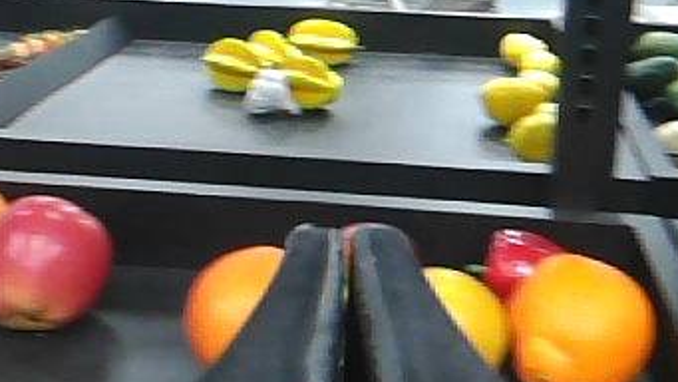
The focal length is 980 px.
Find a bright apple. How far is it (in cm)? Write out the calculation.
Position in the image: (42, 273)
Opposite edges: (27, 328), (62, 200)
Apparent size = √((62 − 27)² + (328 − 200)²) = 133 px
Actual size ≈ 9.2 cm
Distance = focal length × actual size ÷ apparent size = 980 × 9.2 ÷ 133 = 67.8 cm
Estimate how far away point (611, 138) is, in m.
0.802
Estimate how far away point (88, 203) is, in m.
0.821
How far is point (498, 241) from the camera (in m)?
0.744
